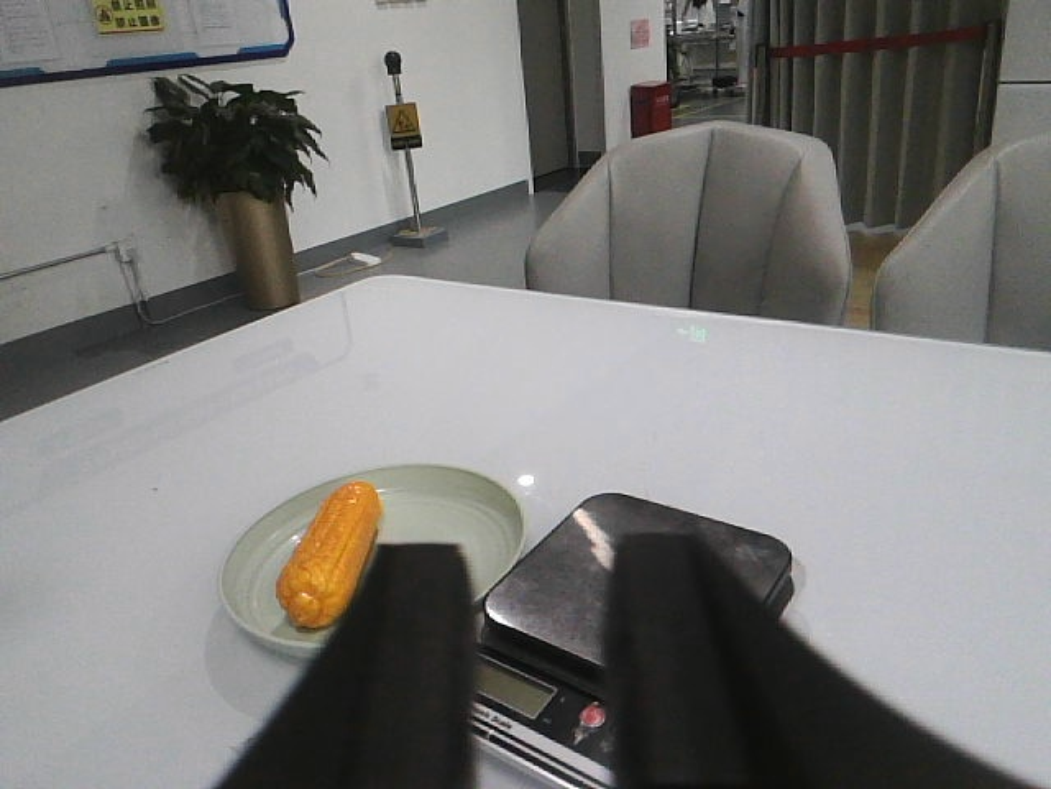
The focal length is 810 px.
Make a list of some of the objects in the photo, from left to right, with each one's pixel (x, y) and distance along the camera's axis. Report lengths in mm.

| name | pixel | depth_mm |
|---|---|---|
| orange corn cob | [325, 567] | 483 |
| light green plate | [422, 503] | 604 |
| black digital scale | [539, 705] | 395 |
| gray upholstered chair | [744, 219] | 1175 |
| gray upholstered chair | [976, 267] | 1003 |

